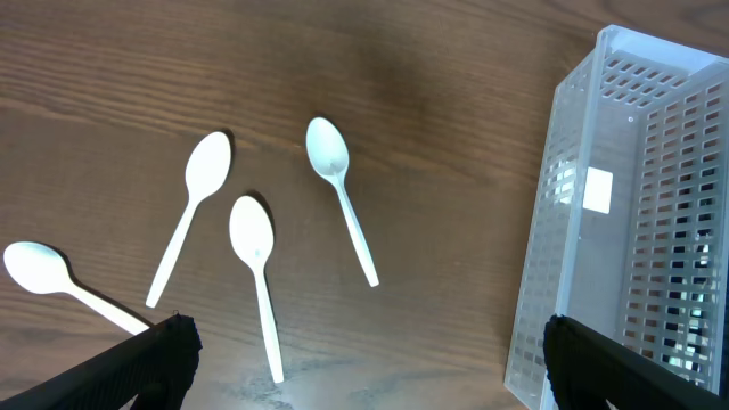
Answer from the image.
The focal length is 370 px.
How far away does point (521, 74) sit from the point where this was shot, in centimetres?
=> 40.2 cm.
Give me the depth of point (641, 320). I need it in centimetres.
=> 34.2 cm.
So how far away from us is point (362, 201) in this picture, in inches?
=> 14.3 in.
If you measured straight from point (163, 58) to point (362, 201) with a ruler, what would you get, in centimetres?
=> 24.6 cm.
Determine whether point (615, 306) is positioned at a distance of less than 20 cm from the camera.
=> No.
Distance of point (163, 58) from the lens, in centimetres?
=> 36.7 cm.
